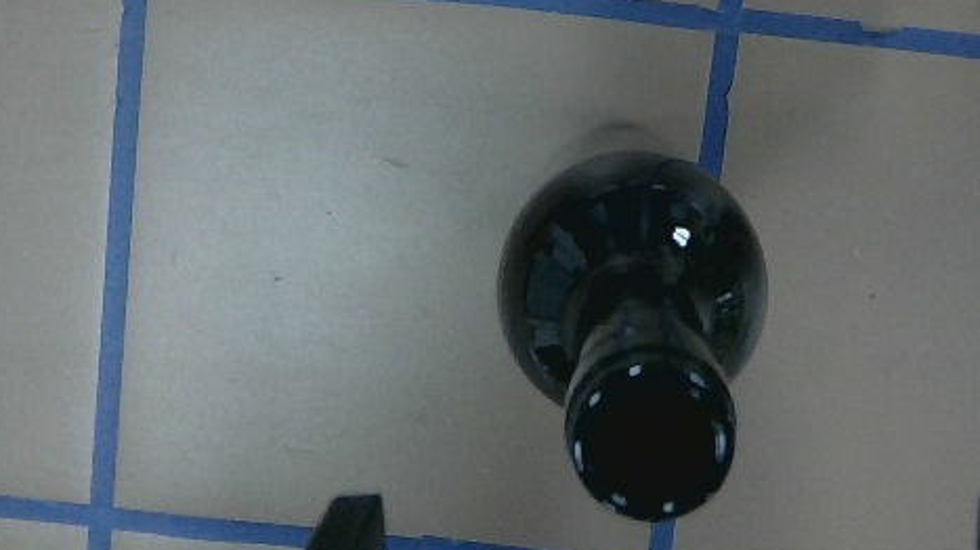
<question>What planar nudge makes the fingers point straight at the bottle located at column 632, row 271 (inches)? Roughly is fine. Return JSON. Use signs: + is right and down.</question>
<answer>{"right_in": 0, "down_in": -1}</answer>
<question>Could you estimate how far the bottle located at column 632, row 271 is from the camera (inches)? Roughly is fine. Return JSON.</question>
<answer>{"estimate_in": 9}</answer>
